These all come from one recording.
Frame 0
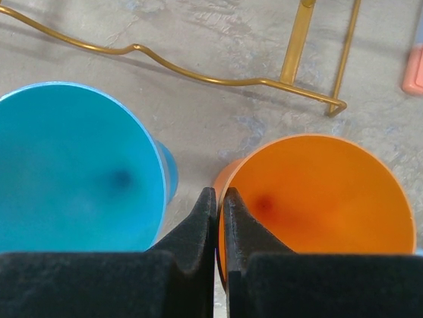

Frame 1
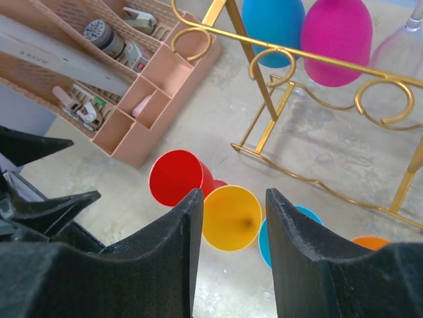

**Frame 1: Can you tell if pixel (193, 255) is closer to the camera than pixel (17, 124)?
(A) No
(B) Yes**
(B) Yes

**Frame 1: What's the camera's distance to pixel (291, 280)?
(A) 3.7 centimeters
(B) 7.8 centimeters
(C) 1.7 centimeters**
(B) 7.8 centimeters

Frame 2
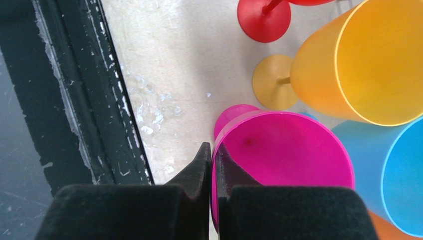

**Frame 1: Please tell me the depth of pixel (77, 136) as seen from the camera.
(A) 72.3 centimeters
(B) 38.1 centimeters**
(A) 72.3 centimeters

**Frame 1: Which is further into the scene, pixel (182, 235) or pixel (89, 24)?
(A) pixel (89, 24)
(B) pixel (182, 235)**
(A) pixel (89, 24)

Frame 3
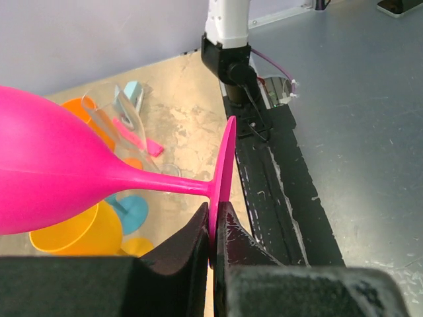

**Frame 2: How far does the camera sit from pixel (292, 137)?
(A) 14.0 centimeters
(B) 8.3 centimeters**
(A) 14.0 centimeters

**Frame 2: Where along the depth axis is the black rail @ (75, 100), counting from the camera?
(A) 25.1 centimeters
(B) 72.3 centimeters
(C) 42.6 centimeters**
(A) 25.1 centimeters

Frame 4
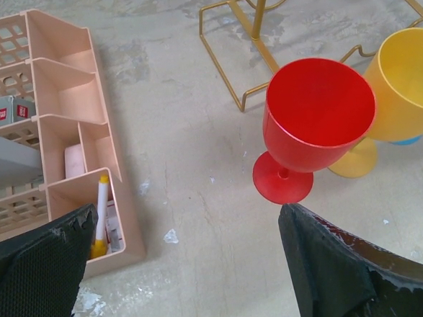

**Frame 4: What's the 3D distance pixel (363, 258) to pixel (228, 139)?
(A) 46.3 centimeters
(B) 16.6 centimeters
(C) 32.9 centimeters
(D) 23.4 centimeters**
(C) 32.9 centimeters

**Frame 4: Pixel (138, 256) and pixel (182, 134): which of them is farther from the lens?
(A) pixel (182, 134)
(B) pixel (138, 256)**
(A) pixel (182, 134)

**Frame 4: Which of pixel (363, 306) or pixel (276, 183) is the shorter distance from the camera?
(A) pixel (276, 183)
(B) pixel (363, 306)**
(B) pixel (363, 306)

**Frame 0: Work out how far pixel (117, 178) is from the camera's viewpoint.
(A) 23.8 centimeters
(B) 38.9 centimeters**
(A) 23.8 centimeters

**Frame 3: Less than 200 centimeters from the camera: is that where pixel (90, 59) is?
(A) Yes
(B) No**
(A) Yes

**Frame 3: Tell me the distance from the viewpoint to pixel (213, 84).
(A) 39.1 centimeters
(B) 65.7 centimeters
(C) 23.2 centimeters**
(B) 65.7 centimeters

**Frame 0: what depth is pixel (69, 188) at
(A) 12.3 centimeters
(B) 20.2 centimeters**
(B) 20.2 centimeters

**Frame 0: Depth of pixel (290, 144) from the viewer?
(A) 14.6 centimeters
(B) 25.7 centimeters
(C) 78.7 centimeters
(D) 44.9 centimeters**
(A) 14.6 centimeters

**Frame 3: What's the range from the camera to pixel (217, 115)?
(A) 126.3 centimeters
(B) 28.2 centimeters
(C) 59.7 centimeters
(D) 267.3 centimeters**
(C) 59.7 centimeters

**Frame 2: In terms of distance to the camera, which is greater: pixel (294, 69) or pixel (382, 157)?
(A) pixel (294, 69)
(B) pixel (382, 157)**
(A) pixel (294, 69)

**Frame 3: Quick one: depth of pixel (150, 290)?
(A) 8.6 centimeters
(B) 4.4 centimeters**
(B) 4.4 centimeters

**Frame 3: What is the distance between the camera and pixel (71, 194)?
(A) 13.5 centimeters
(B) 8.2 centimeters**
(A) 13.5 centimeters

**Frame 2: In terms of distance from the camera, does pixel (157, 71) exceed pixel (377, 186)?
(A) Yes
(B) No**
(A) Yes

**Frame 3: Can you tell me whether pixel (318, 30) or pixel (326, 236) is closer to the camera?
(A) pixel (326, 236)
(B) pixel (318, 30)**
(A) pixel (326, 236)

